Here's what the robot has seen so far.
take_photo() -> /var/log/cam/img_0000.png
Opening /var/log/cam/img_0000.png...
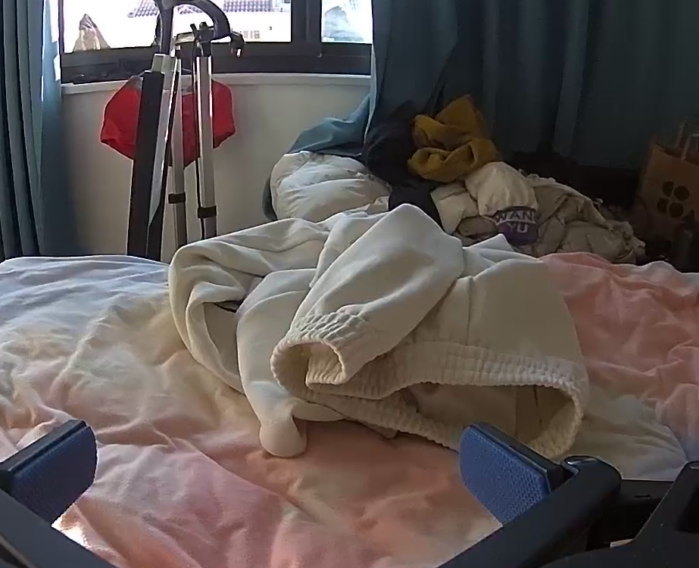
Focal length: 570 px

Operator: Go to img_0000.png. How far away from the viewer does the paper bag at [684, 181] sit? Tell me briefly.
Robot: That's 1.55 meters.
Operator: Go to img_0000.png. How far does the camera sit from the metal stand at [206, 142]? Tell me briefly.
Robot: About 1.36 meters.
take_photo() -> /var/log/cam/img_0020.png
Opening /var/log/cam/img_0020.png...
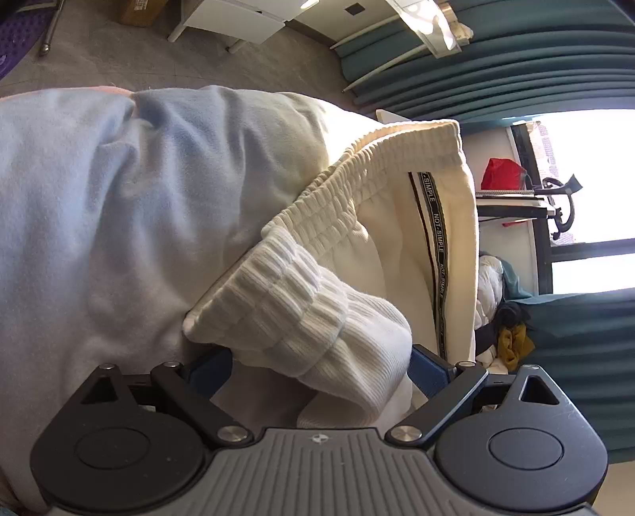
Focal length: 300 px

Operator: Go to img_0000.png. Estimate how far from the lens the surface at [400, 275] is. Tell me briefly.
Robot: That's 0.50 meters.
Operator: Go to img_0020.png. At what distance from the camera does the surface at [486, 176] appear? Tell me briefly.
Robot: About 1.23 meters.
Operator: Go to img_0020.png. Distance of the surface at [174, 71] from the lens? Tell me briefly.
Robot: About 0.86 meters from the camera.
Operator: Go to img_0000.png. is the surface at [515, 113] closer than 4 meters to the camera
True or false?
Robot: true
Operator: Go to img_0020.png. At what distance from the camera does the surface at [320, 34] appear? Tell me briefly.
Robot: Approximately 1.36 meters.
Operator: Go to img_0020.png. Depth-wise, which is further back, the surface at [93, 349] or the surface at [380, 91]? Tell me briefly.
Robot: The surface at [380, 91] lies farther out.
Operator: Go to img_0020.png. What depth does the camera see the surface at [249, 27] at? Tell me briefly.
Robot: 0.74 meters from the camera.
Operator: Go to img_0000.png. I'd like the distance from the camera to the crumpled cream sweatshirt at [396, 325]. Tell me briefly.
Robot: 0.45 meters from the camera.
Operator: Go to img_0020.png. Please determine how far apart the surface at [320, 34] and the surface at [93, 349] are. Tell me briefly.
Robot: Roughly 1.96 meters.
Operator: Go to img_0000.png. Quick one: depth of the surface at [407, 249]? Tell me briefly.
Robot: Close to 0.53 meters.
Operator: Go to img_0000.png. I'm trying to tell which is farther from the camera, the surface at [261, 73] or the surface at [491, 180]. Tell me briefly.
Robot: It would be the surface at [261, 73].
